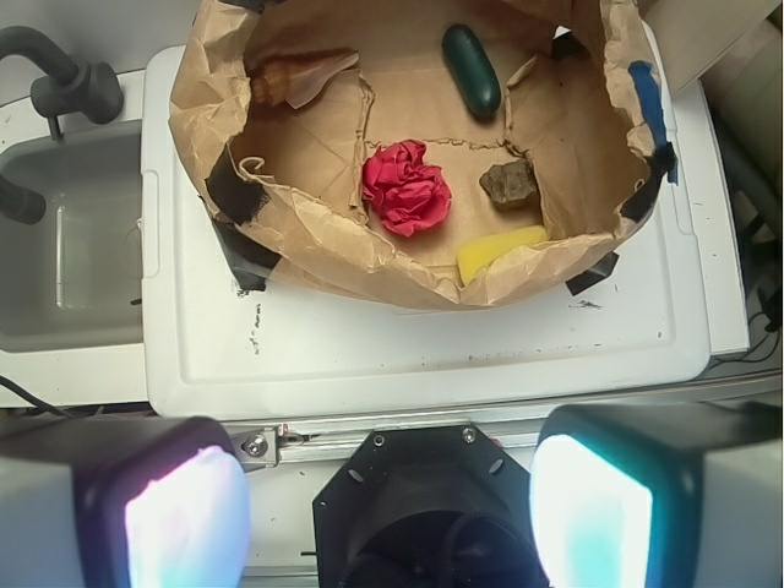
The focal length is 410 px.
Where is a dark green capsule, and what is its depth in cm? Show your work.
Position in the image: (472, 70)
Endpoints: (455, 78), (489, 62)
Apparent size = √((489 − 455)² + (78 − 62)²) = 38 px
Actual size ≈ 2.7 cm
Distance from the camera = focal length × actual size / apparent size = 410 × 2.7 / 38 = 29.1 cm
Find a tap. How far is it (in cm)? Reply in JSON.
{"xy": [75, 85], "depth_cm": 28.9}
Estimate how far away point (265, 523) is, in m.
0.28
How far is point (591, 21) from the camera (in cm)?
22.5
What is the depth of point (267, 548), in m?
0.28
